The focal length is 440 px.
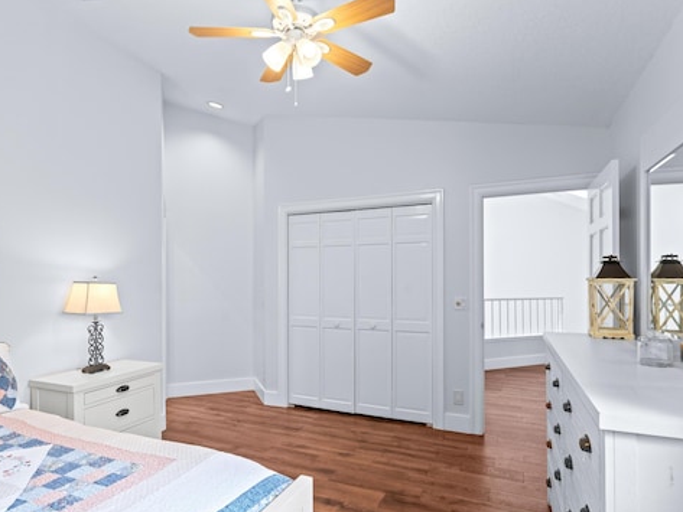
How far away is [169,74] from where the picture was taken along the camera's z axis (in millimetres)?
3620

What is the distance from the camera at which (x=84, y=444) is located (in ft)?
5.01

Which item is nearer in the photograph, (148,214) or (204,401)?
(148,214)

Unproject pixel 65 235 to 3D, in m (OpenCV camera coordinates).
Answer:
(-1.83, -0.13, 2.85)

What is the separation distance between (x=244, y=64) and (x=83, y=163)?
1334 millimetres

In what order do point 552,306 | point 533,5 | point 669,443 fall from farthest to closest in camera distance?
point 552,306 > point 533,5 > point 669,443

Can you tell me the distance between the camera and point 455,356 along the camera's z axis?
364 cm

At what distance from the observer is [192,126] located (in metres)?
4.50

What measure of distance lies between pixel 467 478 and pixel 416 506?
53cm

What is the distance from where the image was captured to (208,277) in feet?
15.1

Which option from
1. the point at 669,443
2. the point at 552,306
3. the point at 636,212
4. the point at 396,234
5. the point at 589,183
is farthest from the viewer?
the point at 552,306

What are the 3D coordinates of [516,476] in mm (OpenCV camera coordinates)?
(1112, 1414, 2774)

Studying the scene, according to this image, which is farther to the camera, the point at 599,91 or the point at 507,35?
the point at 599,91

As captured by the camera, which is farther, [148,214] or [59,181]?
[148,214]

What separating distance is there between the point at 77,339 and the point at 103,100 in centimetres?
172

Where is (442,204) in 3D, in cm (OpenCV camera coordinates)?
(84, -43, 372)

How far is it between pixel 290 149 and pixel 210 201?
1062 millimetres

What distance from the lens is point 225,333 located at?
15.3ft

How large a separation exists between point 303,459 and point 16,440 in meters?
1.87

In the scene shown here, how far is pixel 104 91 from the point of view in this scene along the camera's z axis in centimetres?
316

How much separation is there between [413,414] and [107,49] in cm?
376

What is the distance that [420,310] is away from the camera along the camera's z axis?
3810 mm

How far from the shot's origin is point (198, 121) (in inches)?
178
